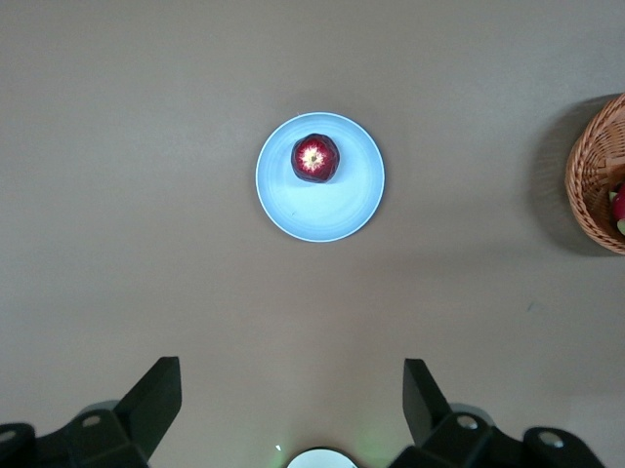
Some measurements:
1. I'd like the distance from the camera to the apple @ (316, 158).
It's 51.9 centimetres away.
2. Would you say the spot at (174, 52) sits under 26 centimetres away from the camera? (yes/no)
No
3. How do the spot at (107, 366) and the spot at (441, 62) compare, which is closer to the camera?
The spot at (441, 62) is closest.
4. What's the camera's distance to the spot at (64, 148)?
Estimated at 61.8 centimetres.
